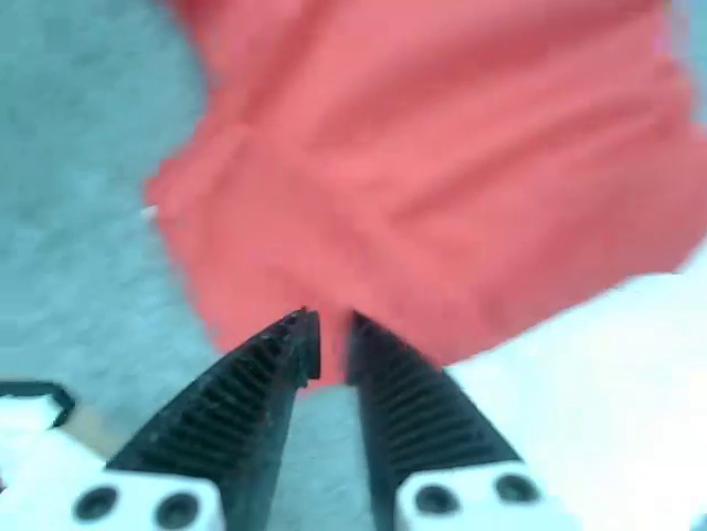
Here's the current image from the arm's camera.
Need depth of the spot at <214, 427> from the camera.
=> approximately 3.6 inches
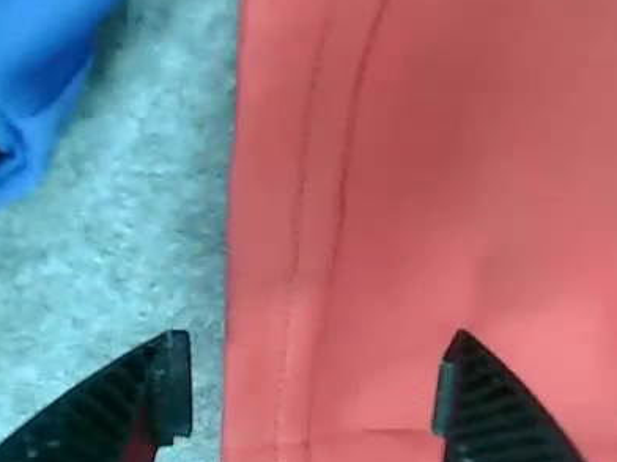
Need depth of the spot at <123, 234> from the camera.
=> approximately 4.6 inches
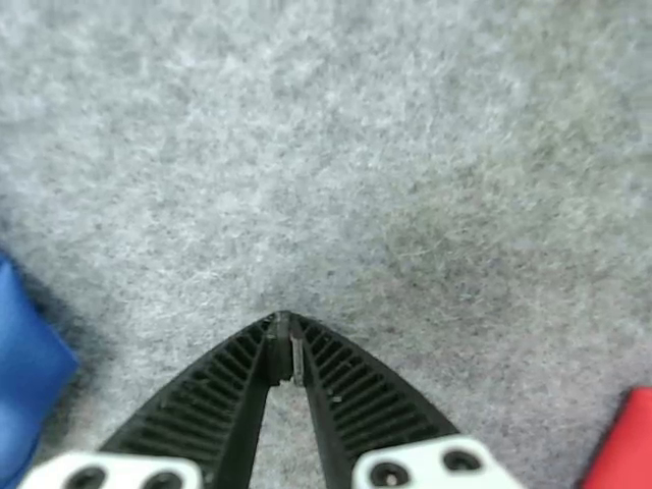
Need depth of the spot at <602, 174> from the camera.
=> approximately 4.1 inches
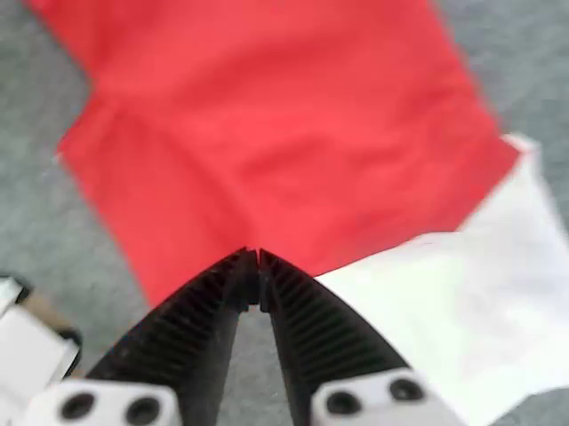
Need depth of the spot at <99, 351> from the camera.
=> approximately 10.4 inches
